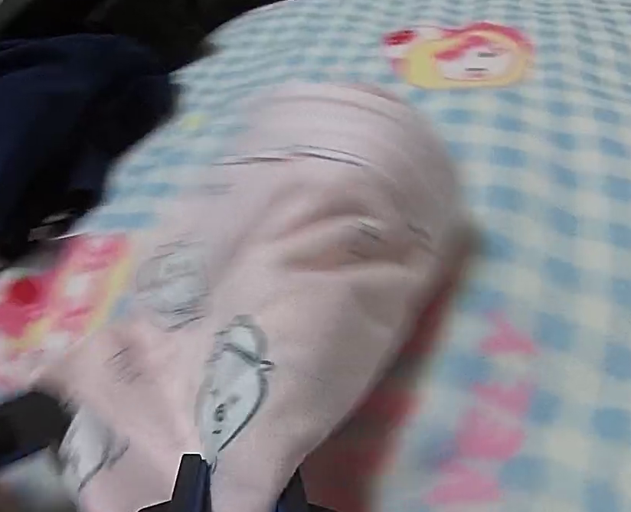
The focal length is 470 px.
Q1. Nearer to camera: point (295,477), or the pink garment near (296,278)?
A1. point (295,477)

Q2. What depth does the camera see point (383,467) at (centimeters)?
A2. 14.0

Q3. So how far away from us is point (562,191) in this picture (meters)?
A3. 0.194

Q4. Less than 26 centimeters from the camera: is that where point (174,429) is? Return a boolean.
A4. true

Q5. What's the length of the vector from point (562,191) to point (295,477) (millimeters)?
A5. 171

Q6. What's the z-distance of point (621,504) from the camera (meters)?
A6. 0.107

